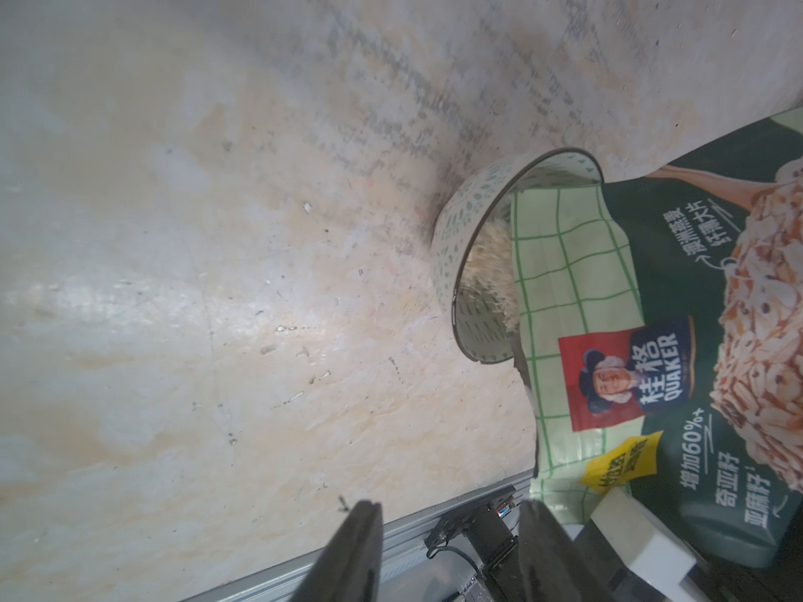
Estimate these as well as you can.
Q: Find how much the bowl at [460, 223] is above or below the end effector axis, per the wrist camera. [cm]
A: 6 up
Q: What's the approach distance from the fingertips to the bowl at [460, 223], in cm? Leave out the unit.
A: 9
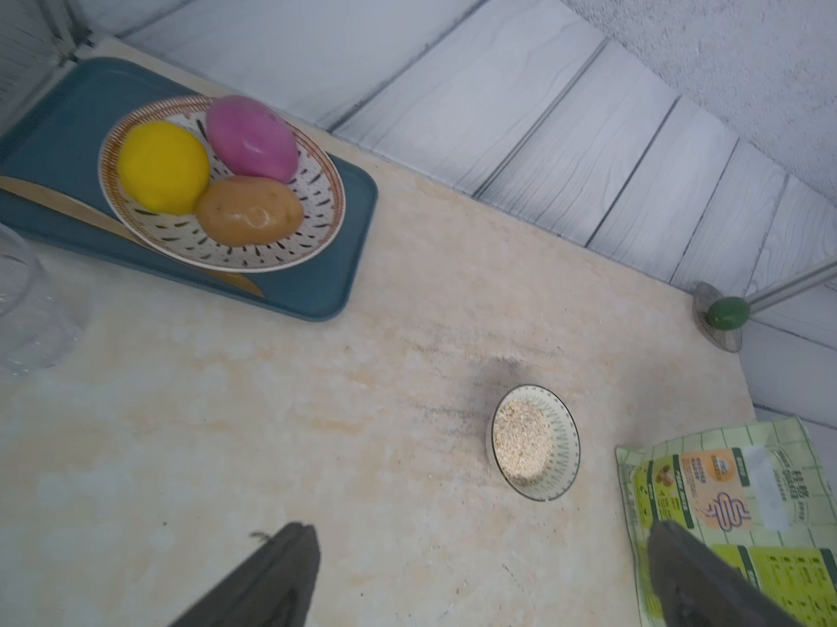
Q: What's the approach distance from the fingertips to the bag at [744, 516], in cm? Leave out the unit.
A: 17
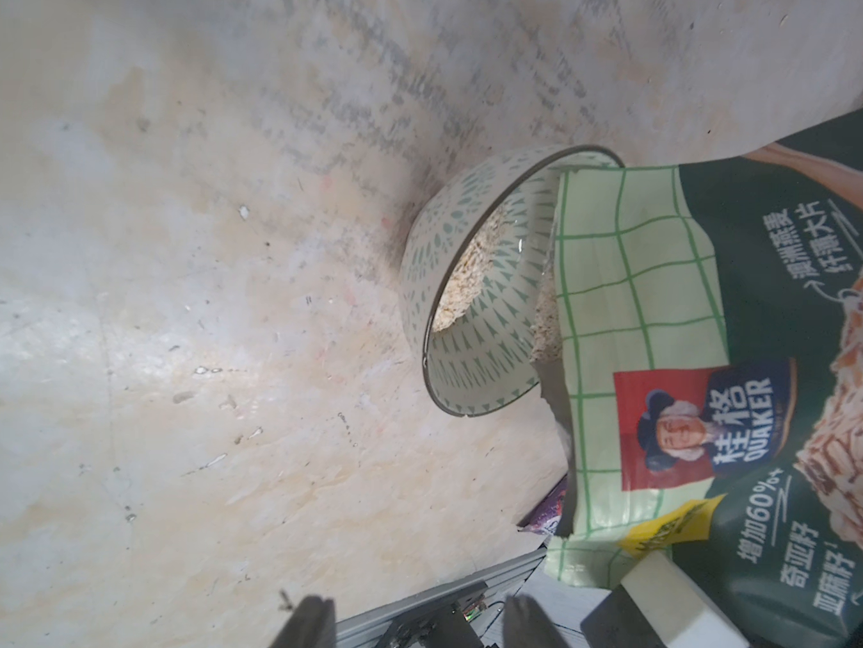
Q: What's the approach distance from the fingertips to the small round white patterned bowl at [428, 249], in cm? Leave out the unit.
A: 9
